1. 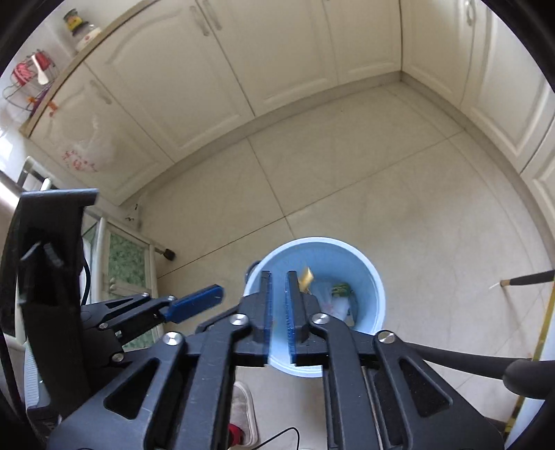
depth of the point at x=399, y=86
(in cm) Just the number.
90.4
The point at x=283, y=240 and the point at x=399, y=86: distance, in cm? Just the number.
111.2
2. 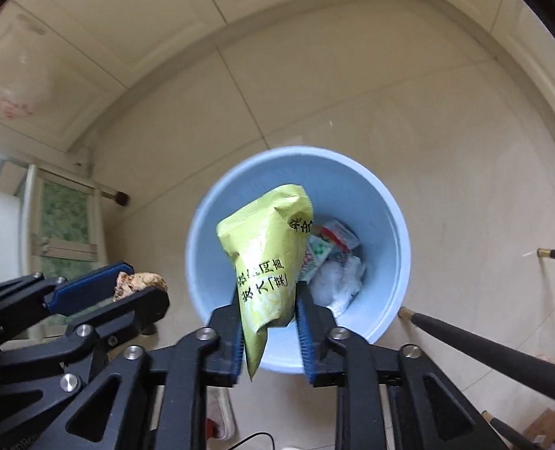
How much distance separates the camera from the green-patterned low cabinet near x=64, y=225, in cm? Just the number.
43.5
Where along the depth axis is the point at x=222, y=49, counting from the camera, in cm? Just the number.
61.4
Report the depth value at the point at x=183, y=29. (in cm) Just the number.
56.6
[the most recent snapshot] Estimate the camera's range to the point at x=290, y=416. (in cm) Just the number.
38.3
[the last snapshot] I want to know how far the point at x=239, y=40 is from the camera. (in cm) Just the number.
60.3
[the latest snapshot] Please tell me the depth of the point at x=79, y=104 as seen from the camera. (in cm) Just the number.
59.5
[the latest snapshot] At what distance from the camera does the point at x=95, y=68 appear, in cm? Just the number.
51.1
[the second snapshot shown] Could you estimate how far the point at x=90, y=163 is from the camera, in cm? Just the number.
69.5
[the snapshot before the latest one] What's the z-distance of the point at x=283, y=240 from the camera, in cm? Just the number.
73.3
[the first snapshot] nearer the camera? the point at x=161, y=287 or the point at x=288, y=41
point at x=288, y=41
